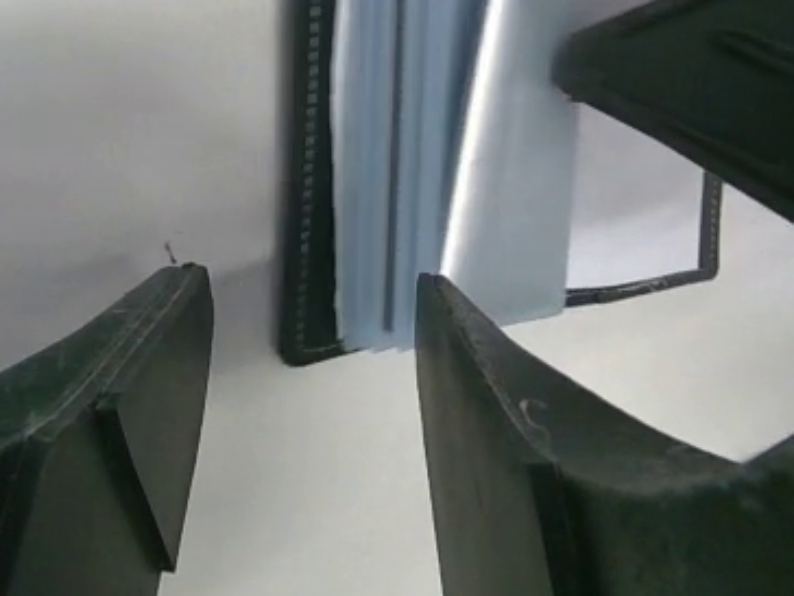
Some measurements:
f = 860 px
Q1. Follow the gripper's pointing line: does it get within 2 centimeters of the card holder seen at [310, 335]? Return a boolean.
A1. False

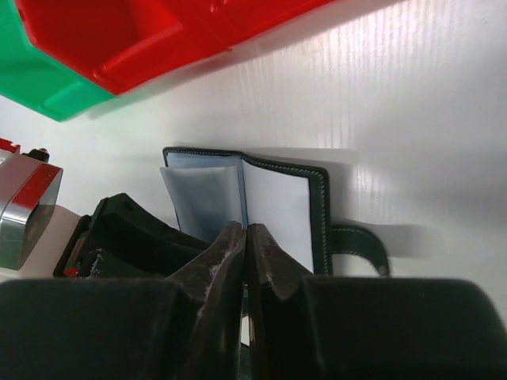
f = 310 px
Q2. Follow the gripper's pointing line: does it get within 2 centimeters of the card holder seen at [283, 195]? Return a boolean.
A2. False

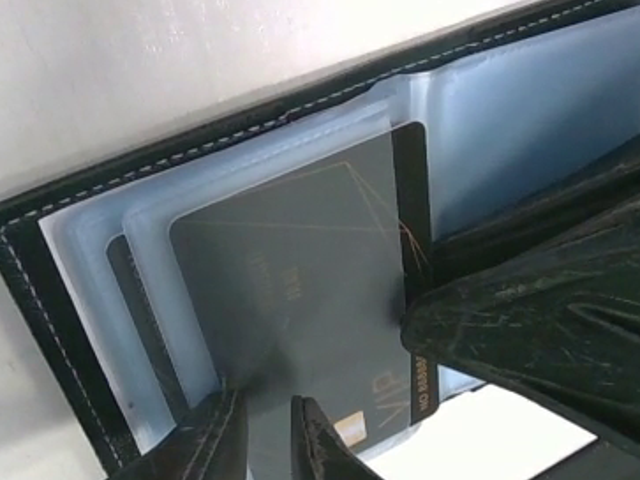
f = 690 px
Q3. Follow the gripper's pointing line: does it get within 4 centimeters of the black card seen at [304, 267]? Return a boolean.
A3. True

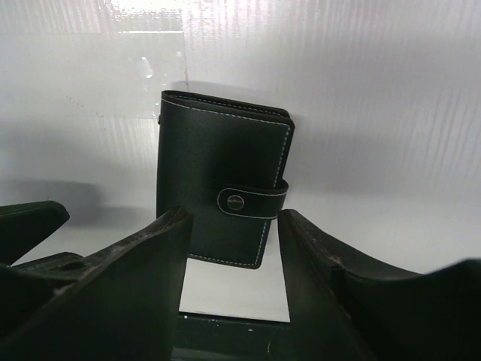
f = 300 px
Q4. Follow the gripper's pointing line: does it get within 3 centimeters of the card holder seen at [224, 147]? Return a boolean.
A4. True

